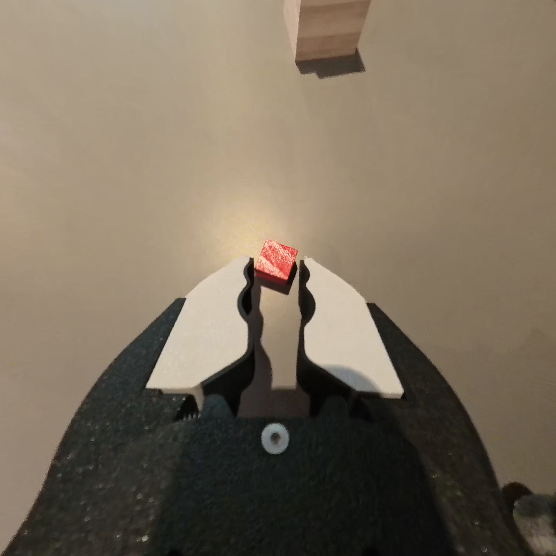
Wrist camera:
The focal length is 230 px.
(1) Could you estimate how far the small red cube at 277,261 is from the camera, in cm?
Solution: The camera is 13.0 centimeters from the small red cube at 277,261.
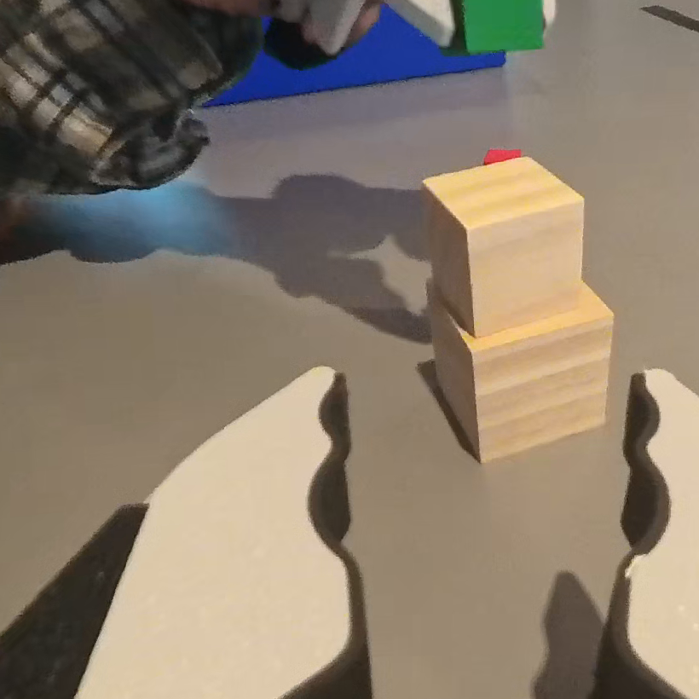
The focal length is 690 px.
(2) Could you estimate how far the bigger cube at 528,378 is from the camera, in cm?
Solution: The camera is 22.5 centimeters from the bigger cube at 528,378.
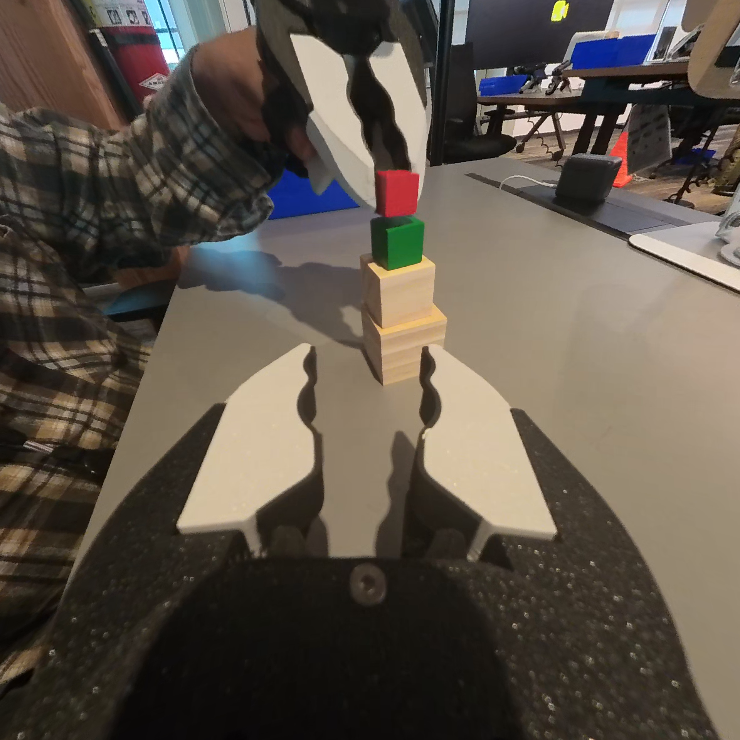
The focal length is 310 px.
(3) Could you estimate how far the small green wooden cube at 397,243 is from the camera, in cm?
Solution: The camera is 18.7 centimeters from the small green wooden cube at 397,243.
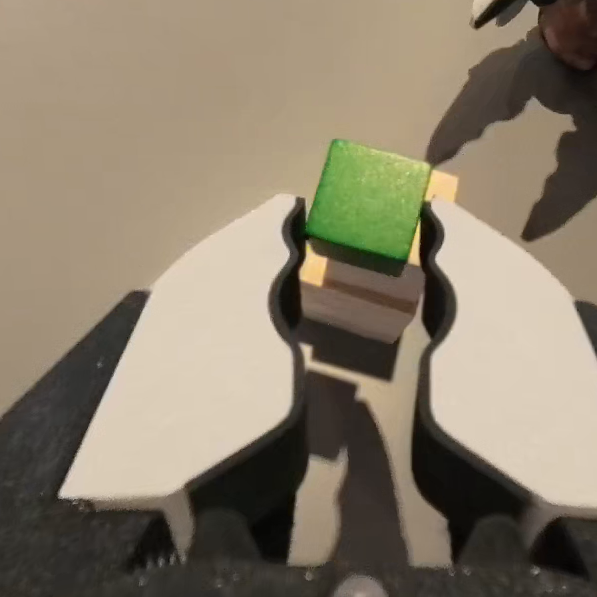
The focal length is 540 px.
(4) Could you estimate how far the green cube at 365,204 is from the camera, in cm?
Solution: The camera is 12.2 centimeters from the green cube at 365,204.
